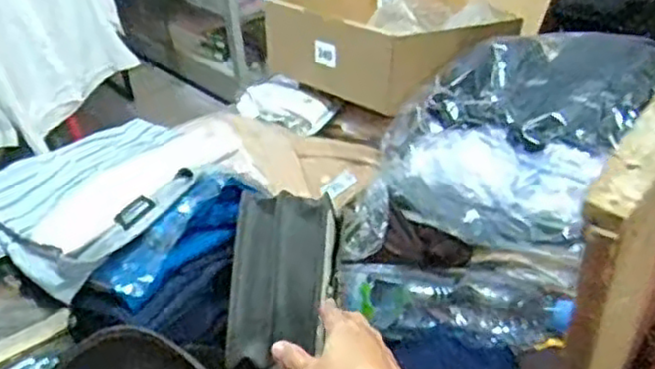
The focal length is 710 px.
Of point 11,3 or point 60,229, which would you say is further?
point 11,3

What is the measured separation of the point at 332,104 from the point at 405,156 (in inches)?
6.70

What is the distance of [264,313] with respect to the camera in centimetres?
70.2

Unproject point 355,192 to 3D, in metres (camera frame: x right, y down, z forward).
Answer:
(0.036, 0.012, 0.882)

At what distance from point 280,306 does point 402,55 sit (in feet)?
1.138

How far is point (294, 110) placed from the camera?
3.377ft

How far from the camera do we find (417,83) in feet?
2.853

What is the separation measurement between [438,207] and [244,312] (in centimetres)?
26.4

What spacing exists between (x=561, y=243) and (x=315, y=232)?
0.264m

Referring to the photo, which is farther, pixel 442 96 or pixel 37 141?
pixel 37 141

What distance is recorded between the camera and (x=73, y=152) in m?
0.922

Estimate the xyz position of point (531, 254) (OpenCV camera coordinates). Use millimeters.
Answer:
(223, 76, 755)

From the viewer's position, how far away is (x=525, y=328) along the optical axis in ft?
2.499

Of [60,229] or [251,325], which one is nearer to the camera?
[251,325]

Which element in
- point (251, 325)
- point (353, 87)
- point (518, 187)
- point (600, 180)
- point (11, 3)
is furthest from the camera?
point (11, 3)

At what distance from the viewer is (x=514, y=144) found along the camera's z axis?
816 millimetres

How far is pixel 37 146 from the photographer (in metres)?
2.168

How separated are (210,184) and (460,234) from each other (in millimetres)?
284

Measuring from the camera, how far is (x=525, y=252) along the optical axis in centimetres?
75.8

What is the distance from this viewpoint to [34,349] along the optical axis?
78.6cm

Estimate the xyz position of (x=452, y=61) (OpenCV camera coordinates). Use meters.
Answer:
(0.155, -0.150, 0.879)

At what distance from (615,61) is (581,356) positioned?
412mm

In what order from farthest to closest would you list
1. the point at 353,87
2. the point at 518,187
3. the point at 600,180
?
the point at 353,87 → the point at 518,187 → the point at 600,180
